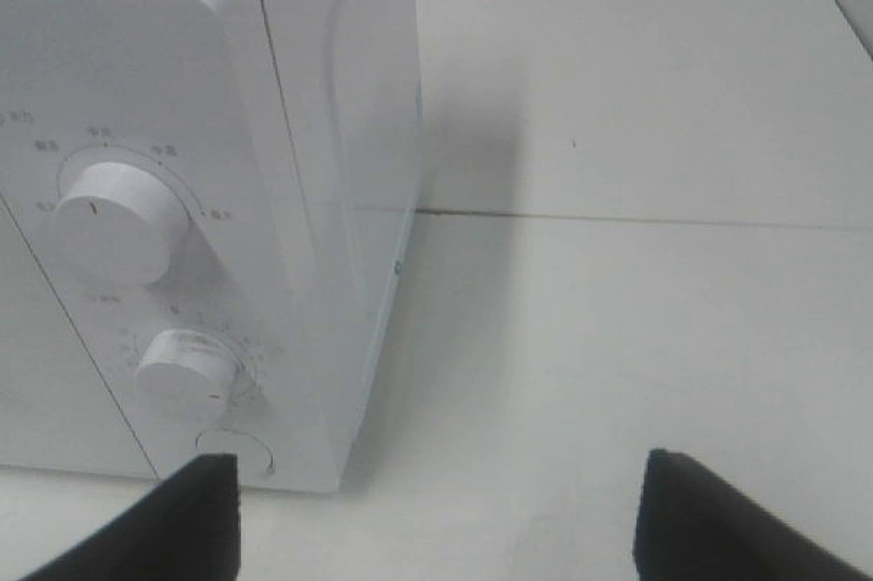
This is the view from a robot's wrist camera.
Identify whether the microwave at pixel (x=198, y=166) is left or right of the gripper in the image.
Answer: Left
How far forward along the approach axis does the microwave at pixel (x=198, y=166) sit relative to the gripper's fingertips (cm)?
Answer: Around 12.8 cm
